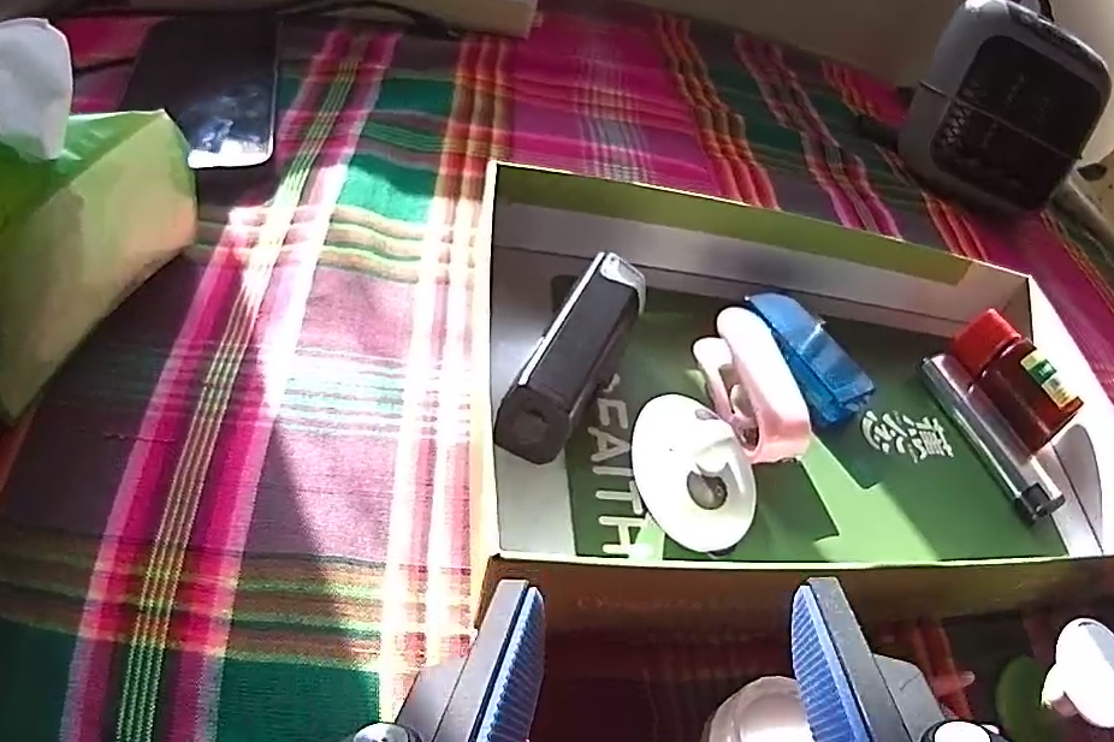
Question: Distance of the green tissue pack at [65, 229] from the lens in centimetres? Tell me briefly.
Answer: Somewhere near 14.6 cm.

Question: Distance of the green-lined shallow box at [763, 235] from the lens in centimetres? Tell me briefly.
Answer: Somewhere near 27.0 cm.

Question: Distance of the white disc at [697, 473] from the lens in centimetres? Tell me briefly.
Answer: Somewhere near 18.9 cm.

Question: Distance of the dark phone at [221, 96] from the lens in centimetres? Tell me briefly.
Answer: Somewhere near 25.6 cm.

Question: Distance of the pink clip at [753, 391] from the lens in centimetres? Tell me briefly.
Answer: Somewhere near 21.5 cm.

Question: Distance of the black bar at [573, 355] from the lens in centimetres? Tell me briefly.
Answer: Somewhere near 19.3 cm.

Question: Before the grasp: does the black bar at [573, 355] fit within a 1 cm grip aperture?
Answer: No.

